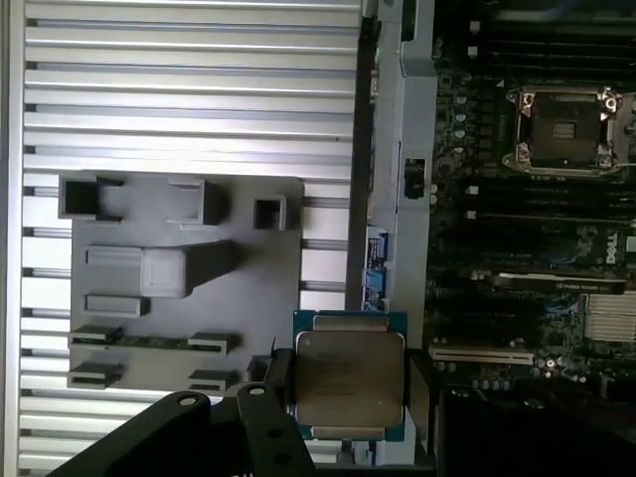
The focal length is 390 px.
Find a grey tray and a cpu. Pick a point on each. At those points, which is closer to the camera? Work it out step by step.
Grey tray: at (269, 299), depth ~ 36.9 cm
Cpu: at (350, 371), depth ~ 15.5 cm
Compare the depths: 15.5 < 36.9
Answer: cpu
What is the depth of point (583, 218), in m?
0.34
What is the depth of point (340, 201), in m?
0.37
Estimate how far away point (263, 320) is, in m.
0.37
